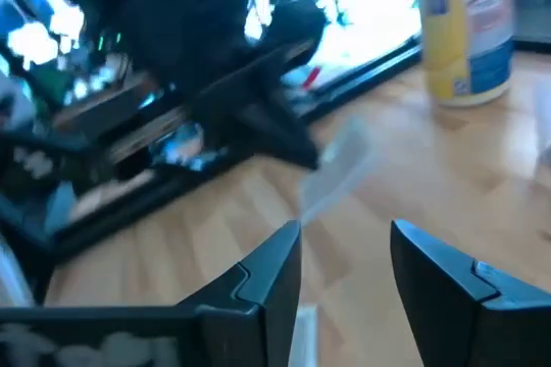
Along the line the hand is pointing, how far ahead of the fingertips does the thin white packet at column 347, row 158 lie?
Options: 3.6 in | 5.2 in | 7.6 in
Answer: 3.6 in
